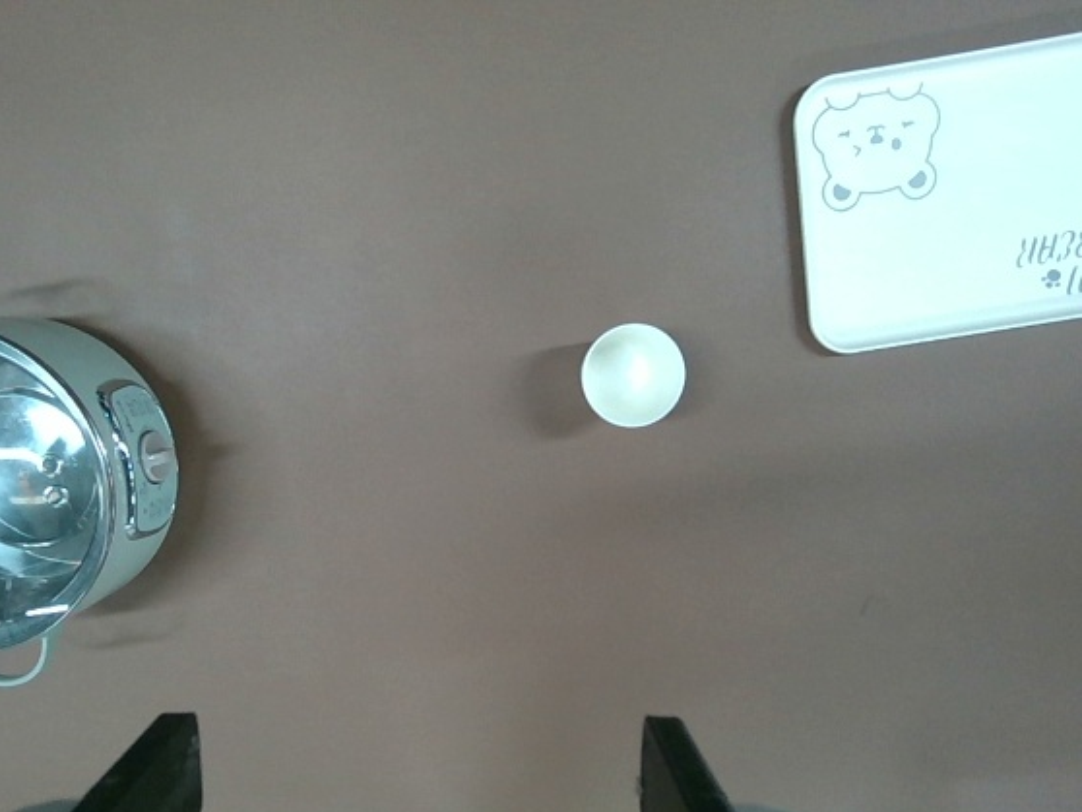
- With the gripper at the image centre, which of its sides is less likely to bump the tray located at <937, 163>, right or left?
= left
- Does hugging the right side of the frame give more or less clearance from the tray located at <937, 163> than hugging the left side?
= less
